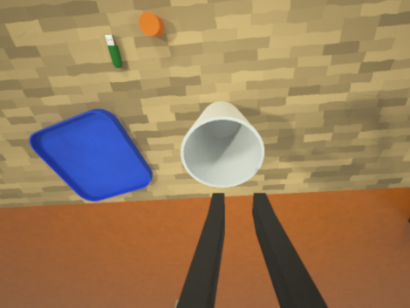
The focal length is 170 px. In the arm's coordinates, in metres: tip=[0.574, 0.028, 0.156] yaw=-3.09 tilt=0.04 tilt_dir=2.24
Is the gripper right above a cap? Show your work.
Cap: pixel (151, 25)
Going straight down, the gripper lands at: (228, 124)
Gap right in the image ≈ -0.089 m
Gap up in the image ≈ 0.135 m
Image right, in the arm's axes = (cos(yaw), sin(yaw)) = (cos(-3.09), sin(-3.09)) = (-0.999, -0.052)
Image up, in the arm's axes = (-sin(yaw), cos(yaw)) = (0.052, -0.999)
Move = gap right × image right + gap up × image up = -0.089 × (-0.999, -0.052) + 0.135 × (0.052, -0.999) = (0.096, -0.130) m
Target = tip + move = (0.574, 0.028) + (0.096, -0.130) = (0.670, -0.102) m
Length of the move = √(0.096² + (-0.130)²) = 0.162 m
Lined up (within 0.02 m)? 0.162 ≥ 0.02, so no
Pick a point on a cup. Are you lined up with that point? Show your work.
Cup: pixel (222, 147)
Going straight down, the gripper lands at: (228, 124)
Gap right in the image ≈ -0.011 m
Gap up in the image ≈ -0.027 m
Image right, in the arm's axes = (cos(yaw), sin(yaw)) = (cos(-3.09), sin(-3.09)) = (-0.999, -0.052)
Image up, in the arm's axes = (-sin(yaw), cos(yaw)) = (0.052, -0.999)
Move = gap right × image right + gap up × image up = -0.011 × (-0.999, -0.052) + (-0.027) × (0.052, -0.999) = (0.010, 0.028) m
Target = tip + move = (0.574, 0.028) + (0.010, 0.028) = (0.584, 0.056) m
Length of the move = √(0.010² + 0.028²) = 0.030 m
Lined up (within 0.02 m)? 0.030 ≥ 0.02, so no
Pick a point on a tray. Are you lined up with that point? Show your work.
Tray: pixel (92, 156)
Going straight down, the gripper lands at: (228, 124)
Gap right in the image ≈ -0.241 m
Gap up in the image ≈ -0.053 m
Image right, in the arm's axes = (cos(yaw), sin(yaw)) = (cos(-3.09), sin(-3.09)) = (-0.999, -0.052)
Image up, in the arm's axes = (-sin(yaw), cos(yaw)) = (0.052, -0.999)
Move = gap right × image right + gap up × image up = -0.241 × (-0.999, -0.052) + (-0.053) × (0.052, -0.999) = (0.238, 0.065) m
Target = tip + move = (0.574, 0.028) + (0.238, 0.065) = (0.812, 0.093) m
Length of the move = √(0.238² + 0.065²) = 0.247 m
Lined up (within 0.02 m)? 0.247 ≥ 0.02, so no
